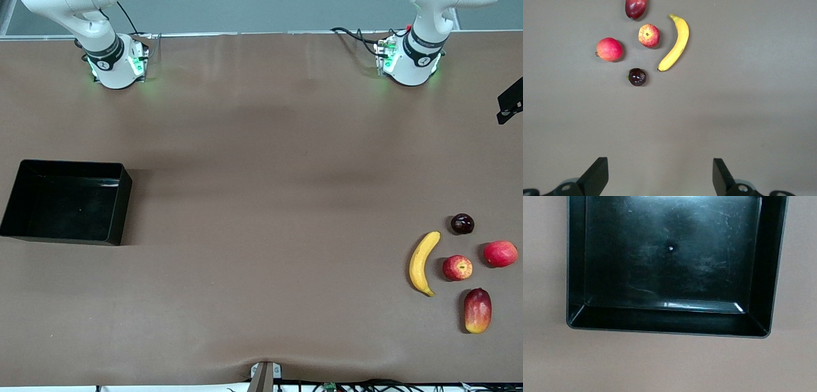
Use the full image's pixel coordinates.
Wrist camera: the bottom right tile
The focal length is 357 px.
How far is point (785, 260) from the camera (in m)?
0.648
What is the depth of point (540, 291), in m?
0.658
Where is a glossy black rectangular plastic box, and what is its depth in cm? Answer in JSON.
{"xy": [767, 260], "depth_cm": 58.9}
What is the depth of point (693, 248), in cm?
64.2
